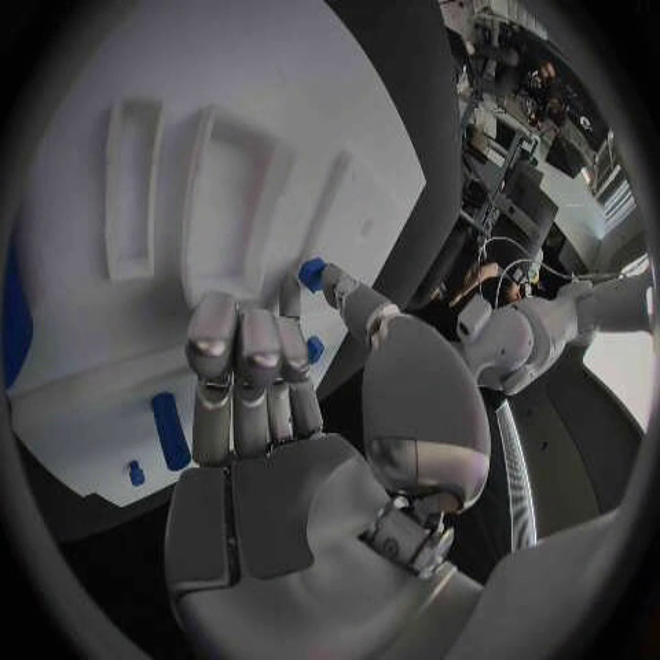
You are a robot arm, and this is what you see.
The estimated depth of point (334, 129) from the camera is 0.087 m.
Out of point (448, 261) and point (380, 237), closest to the camera is point (380, 237).
The depth of point (252, 213) is 0.090 m.
